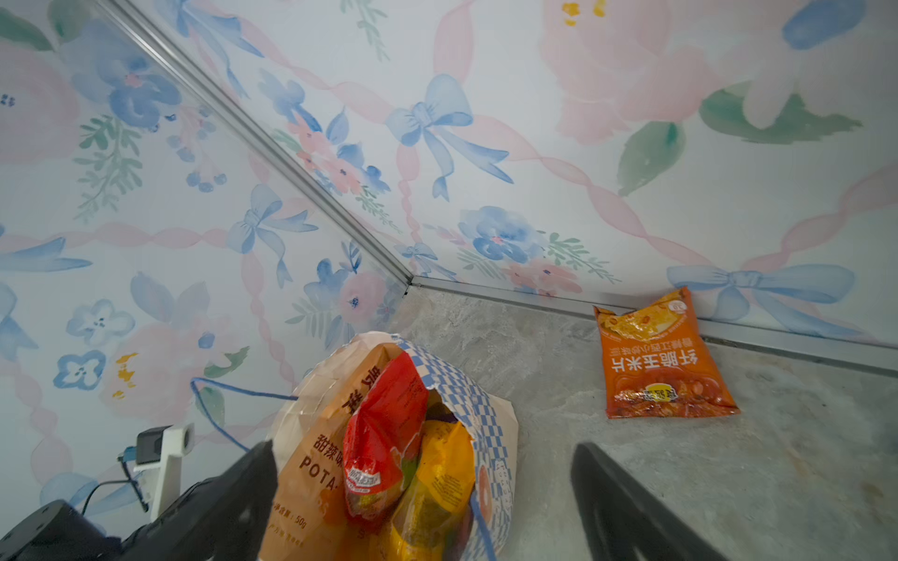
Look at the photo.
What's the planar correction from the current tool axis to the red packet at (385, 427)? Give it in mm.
left 50 millimetres and down 197 millimetres
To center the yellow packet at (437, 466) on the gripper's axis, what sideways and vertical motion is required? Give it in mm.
right 6 millimetres and down 220 millimetres
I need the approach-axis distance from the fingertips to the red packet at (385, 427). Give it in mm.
176 millimetres
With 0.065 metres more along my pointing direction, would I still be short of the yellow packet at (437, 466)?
yes
